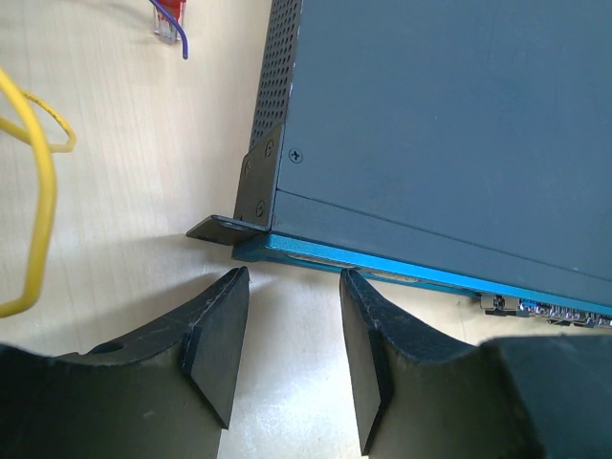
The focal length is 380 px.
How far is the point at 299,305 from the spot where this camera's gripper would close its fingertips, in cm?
3.0

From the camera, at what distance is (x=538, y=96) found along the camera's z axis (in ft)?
0.72

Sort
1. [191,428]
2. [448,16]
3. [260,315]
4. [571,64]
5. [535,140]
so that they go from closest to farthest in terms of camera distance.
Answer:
[191,428] < [260,315] < [448,16] < [535,140] < [571,64]

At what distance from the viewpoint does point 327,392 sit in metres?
0.17

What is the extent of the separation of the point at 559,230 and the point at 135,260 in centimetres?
21.9

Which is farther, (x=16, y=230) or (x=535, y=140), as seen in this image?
(x=535, y=140)

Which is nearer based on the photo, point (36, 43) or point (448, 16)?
point (36, 43)

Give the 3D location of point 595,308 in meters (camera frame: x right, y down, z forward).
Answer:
(0.169, 0.043, 0.218)

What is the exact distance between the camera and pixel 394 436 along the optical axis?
72mm

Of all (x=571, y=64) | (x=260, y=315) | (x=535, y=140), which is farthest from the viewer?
(x=571, y=64)

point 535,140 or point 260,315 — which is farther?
point 535,140

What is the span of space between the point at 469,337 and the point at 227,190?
0.546ft

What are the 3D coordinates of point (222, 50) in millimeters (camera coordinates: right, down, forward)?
(-41, -87, 175)

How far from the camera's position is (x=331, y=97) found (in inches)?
5.77

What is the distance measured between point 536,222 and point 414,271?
93 mm

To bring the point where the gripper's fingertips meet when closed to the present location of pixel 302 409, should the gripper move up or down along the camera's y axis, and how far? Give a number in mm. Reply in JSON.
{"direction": "down", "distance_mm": 63}

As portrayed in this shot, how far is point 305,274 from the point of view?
0.18 m

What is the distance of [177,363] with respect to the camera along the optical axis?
0.07 m

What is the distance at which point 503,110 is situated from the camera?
0.657 feet

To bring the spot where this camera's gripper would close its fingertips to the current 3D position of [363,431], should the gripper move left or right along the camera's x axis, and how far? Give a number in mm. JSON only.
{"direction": "right", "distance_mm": 21}

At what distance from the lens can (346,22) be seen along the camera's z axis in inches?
6.13

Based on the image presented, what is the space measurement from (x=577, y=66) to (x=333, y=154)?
0.706ft

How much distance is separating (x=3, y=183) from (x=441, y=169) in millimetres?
172

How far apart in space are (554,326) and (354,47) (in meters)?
0.24

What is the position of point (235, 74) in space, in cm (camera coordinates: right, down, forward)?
(-3.5, -7.6, 17.7)

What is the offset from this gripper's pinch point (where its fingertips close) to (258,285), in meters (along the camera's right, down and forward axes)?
(-0.016, 0.006, 0.017)

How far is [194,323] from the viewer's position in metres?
0.09
